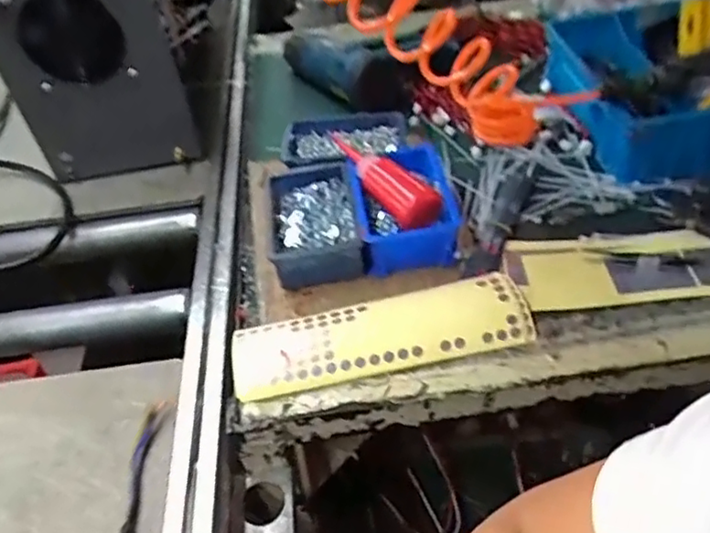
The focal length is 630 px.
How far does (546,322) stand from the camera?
581 millimetres

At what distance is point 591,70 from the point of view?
90.0 cm

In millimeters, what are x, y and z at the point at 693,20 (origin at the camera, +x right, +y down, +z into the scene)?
(487, -354, 903)

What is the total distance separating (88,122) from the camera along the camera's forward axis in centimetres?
79.9

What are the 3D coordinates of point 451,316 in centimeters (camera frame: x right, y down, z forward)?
(8.7, 4.6, 56.8)

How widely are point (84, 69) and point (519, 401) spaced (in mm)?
625

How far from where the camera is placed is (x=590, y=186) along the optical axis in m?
0.722

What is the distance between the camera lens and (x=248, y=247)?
0.685 meters

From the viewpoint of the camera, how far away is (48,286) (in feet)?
3.537

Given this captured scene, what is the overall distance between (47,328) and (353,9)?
48.5 cm

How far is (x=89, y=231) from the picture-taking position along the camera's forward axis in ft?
2.641

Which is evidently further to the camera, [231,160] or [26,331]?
[231,160]

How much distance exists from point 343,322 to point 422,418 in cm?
11.2

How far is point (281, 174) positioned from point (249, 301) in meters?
0.176

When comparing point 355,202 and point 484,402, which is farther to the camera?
point 355,202

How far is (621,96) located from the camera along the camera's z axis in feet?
2.204

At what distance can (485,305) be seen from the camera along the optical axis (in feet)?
1.905

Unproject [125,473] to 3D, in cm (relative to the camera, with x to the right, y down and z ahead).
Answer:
(-19.1, 17.3, 52.4)

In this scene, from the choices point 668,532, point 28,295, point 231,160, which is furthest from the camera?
point 28,295

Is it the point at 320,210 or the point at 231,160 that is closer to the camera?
the point at 320,210

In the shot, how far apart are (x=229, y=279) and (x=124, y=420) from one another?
0.186m

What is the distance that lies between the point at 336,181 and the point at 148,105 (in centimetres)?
28.3

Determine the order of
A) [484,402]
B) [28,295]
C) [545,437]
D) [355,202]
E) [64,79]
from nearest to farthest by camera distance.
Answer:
[484,402], [355,202], [64,79], [545,437], [28,295]
